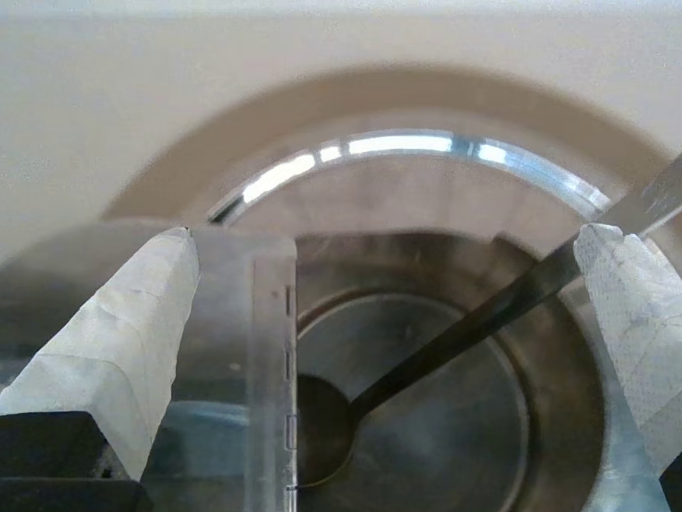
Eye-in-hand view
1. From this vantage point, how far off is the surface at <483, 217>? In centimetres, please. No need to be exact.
That's 22 centimetres.
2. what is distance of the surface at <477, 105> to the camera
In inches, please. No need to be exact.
Around 10 inches.
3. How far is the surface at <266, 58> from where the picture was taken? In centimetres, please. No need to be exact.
Its depth is about 27 centimetres.
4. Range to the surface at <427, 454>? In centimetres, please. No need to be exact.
Roughly 19 centimetres.
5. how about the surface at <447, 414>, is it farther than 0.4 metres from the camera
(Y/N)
N
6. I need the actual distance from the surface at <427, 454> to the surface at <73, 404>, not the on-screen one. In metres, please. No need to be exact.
I'd say 0.15 metres.
